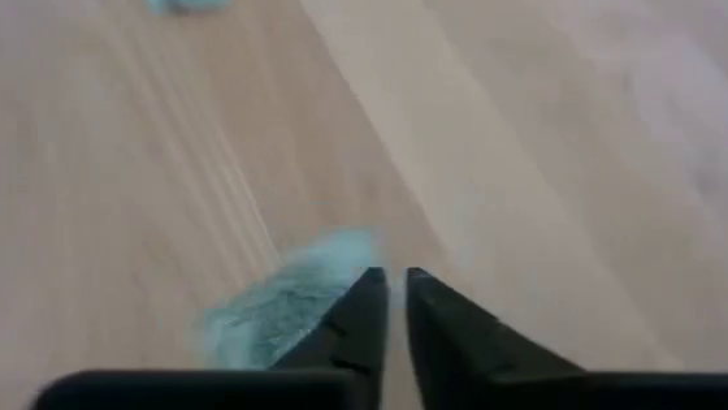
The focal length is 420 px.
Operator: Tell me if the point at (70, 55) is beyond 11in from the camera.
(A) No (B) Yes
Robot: (A)
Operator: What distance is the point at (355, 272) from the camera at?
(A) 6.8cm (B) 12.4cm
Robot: (B)
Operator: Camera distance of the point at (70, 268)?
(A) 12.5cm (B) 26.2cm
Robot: (A)
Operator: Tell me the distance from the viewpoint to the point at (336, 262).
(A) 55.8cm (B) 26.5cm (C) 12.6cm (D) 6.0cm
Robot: (C)
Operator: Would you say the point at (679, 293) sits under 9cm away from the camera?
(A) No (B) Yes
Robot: (A)
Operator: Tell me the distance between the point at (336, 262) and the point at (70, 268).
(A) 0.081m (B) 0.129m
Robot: (A)
